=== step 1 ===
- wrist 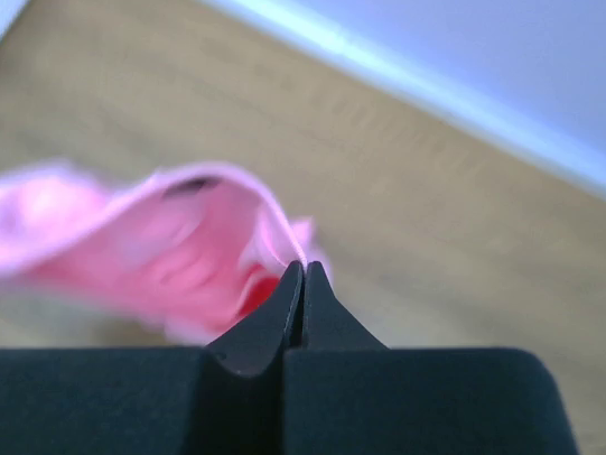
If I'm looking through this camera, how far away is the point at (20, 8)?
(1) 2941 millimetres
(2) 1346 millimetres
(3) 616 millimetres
3
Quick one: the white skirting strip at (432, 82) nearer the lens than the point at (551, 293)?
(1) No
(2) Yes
1
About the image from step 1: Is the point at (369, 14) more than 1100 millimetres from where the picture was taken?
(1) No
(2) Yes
1
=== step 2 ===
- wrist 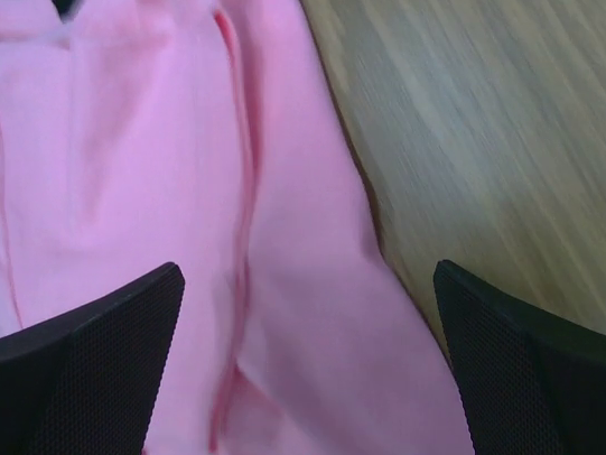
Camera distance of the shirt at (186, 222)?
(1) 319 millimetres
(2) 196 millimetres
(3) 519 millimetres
2
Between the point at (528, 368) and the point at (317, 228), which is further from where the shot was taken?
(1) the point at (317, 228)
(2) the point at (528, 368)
1
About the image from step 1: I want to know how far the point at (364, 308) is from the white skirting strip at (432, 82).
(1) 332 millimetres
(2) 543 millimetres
1
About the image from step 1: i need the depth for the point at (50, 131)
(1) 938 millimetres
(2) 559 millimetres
2
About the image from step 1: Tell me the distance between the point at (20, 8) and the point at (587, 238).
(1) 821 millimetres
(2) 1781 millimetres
1
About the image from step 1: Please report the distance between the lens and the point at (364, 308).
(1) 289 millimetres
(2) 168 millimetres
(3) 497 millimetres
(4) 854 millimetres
3
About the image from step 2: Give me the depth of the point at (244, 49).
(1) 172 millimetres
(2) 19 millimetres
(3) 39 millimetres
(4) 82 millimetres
1
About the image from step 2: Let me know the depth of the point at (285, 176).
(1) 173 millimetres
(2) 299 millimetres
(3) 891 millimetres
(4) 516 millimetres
1
